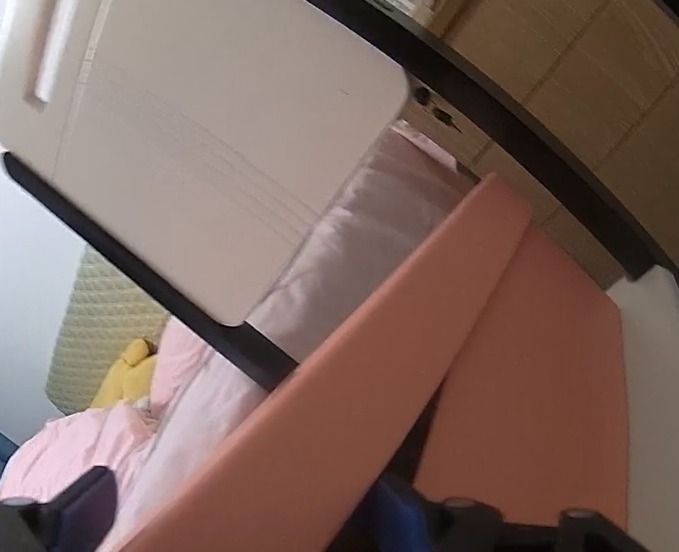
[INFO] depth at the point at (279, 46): 14 in
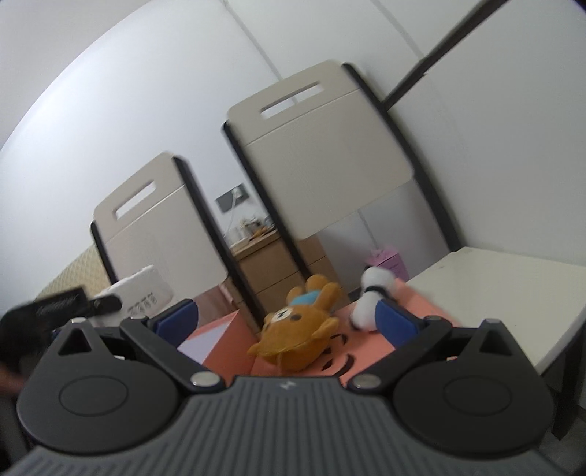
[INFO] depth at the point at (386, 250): 49 in
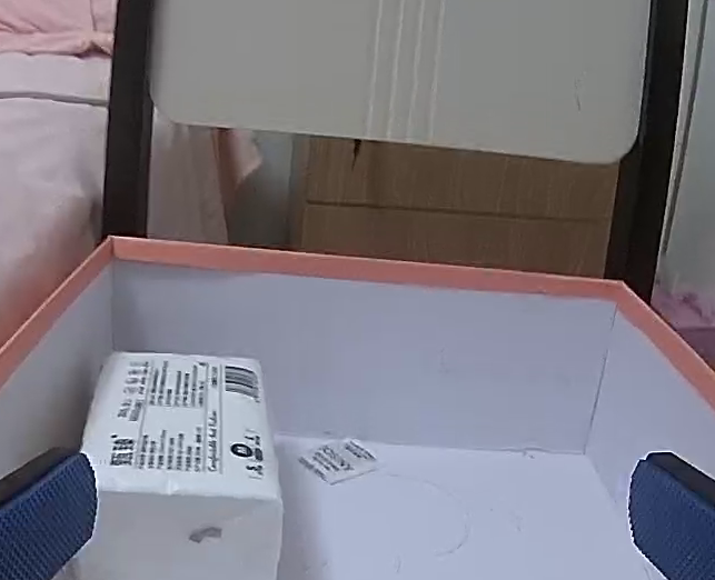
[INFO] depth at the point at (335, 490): 18 in
